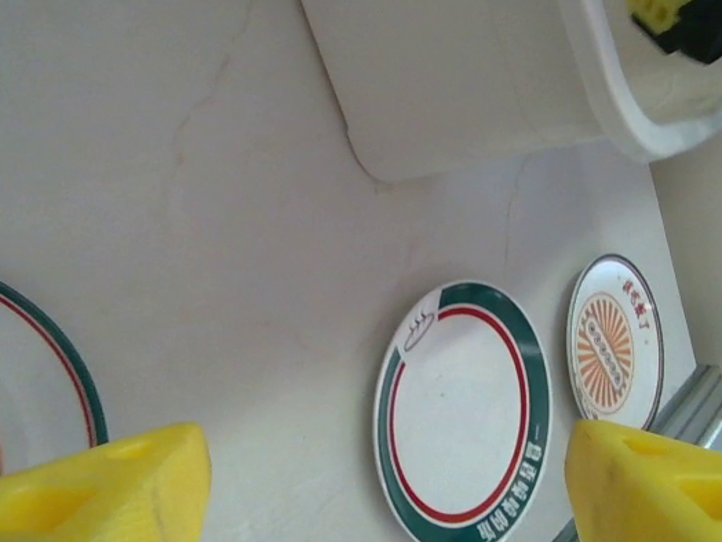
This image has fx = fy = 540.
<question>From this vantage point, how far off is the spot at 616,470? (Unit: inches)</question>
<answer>3.0 inches</answer>
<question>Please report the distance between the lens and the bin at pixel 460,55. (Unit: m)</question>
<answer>0.255 meters</answer>
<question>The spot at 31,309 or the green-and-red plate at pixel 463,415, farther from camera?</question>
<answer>The green-and-red plate at pixel 463,415</answer>
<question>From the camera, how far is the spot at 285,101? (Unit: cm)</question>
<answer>31.7 centimeters</answer>
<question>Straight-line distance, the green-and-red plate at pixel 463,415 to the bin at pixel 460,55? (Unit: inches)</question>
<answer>9.6 inches</answer>
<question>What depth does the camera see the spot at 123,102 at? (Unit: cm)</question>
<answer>26.0 centimeters</answer>
